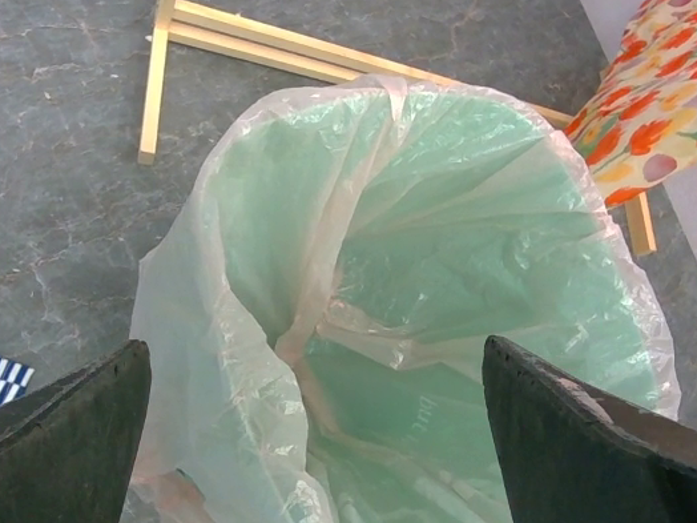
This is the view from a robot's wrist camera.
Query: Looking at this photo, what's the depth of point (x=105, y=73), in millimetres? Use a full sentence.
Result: From the lens, point (x=105, y=73) is about 494 mm away.
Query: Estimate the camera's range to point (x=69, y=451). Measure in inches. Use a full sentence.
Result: The estimated depth of point (x=69, y=451) from the camera is 3.8 in.
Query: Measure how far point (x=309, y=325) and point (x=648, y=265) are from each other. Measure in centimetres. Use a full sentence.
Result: The real-world distance between point (x=309, y=325) and point (x=648, y=265) is approximately 53.1 cm.
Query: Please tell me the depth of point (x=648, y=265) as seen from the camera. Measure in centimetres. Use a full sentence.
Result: The estimated depth of point (x=648, y=265) from the camera is 74.0 cm.
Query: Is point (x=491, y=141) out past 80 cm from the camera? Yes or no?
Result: No
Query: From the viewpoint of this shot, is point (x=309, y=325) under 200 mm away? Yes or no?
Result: No
